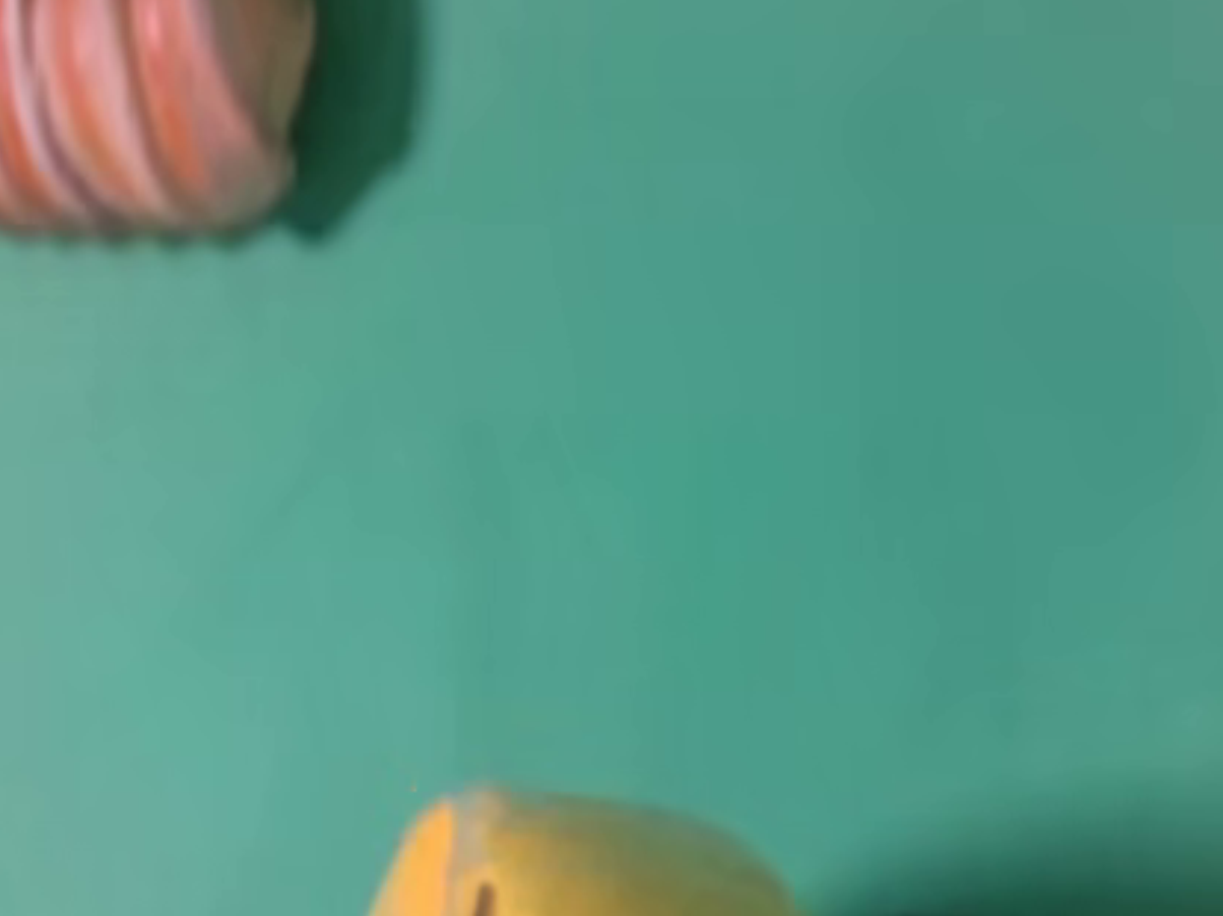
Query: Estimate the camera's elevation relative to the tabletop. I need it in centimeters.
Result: 22.4 cm.
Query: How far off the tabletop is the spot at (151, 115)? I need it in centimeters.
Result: 3.4 cm.
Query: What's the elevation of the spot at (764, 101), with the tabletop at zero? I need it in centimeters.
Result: 0.0 cm.
